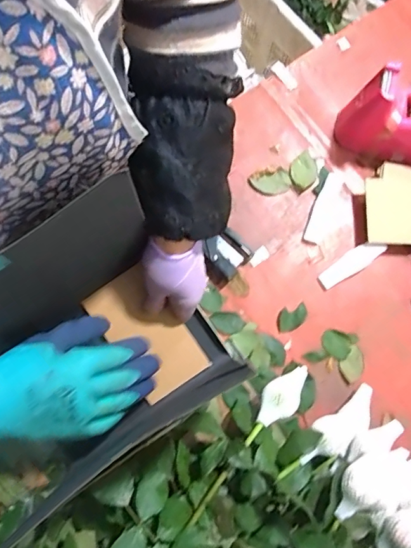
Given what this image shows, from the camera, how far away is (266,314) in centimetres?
52.3

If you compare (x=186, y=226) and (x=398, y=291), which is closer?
(x=186, y=226)

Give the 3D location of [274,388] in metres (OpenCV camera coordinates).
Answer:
(0.071, 0.118, 0.451)

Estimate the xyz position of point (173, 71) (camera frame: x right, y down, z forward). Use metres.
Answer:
(-0.025, -0.158, 0.341)

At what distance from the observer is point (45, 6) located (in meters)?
0.191

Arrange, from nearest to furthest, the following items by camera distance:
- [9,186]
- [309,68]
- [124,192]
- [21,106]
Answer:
1. [21,106]
2. [9,186]
3. [124,192]
4. [309,68]

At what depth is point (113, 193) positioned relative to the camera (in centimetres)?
45.8

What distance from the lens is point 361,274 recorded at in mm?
537

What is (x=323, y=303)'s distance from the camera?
52.9cm

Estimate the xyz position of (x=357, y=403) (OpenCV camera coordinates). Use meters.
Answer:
(0.167, 0.142, 0.482)

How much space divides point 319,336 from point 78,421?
286 mm

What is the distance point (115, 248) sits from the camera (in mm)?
480

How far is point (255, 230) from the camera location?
0.538 metres

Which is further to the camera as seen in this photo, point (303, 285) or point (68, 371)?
point (303, 285)

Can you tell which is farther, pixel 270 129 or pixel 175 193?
pixel 270 129

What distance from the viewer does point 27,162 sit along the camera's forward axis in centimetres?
25.6

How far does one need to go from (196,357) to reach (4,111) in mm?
326

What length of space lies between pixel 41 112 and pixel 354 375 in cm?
43.2

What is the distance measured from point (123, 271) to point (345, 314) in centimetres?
26.8

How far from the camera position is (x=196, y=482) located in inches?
16.68

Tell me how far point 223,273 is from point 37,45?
34.2cm

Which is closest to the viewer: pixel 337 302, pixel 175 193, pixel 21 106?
pixel 21 106

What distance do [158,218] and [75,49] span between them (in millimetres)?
174
